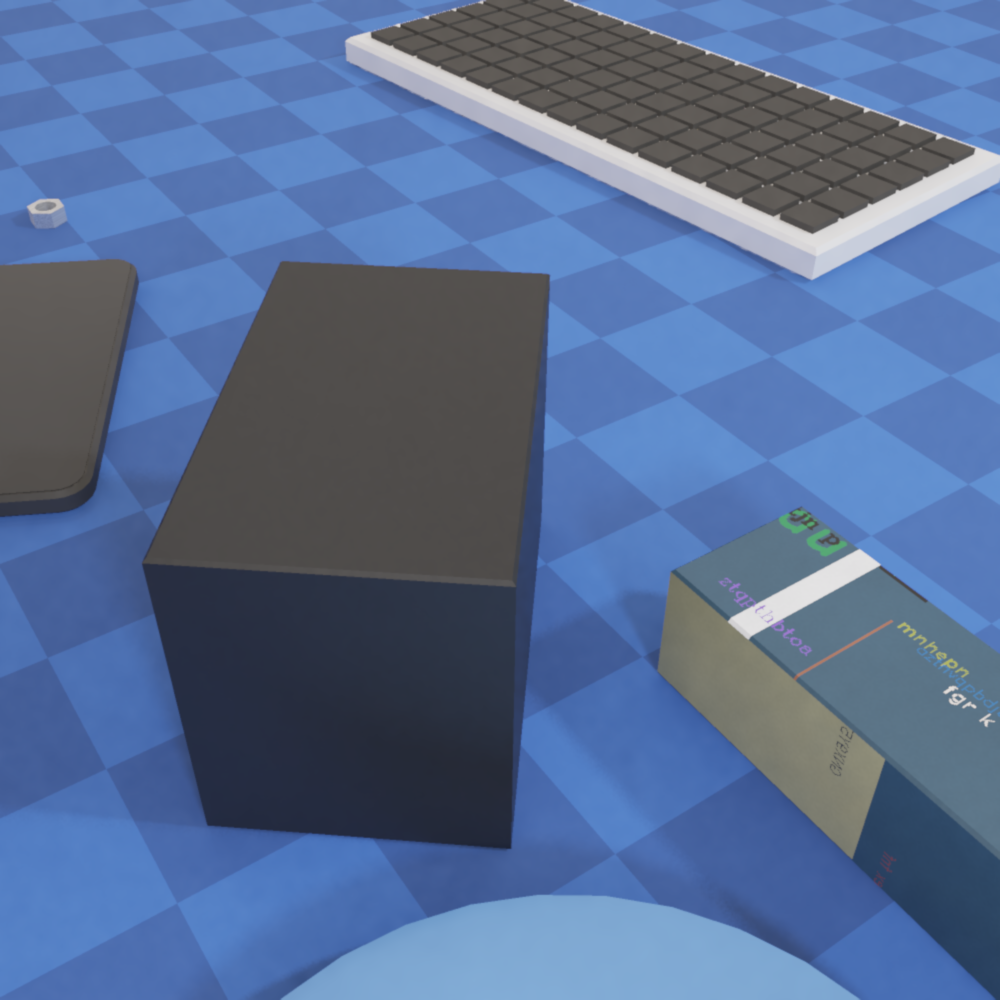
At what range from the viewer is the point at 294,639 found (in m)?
0.231

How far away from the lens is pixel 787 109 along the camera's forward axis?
0.548 m

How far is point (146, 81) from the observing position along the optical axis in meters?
0.615

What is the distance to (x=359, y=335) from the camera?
0.917ft

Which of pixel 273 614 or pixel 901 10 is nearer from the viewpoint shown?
pixel 273 614

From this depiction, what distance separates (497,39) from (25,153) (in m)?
0.236

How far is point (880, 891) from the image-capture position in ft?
0.858

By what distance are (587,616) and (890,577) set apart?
80 mm

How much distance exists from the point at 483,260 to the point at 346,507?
0.261m

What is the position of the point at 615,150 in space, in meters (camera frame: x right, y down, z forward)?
(0.049, -0.150, 0.520)

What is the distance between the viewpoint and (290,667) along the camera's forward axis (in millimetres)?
236

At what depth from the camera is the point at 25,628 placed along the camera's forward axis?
32.0cm

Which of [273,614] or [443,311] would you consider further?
[443,311]

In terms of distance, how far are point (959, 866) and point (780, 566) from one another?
7.8cm

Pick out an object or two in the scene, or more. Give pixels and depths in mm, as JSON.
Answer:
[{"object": "nut", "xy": [47, 213], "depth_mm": 488}, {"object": "box", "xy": [363, 556], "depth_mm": 222}]

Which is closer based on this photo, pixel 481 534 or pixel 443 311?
pixel 481 534

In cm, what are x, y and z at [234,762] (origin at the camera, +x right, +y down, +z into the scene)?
(-5.6, 5.6, 25.7)

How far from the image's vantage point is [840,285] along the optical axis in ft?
1.512
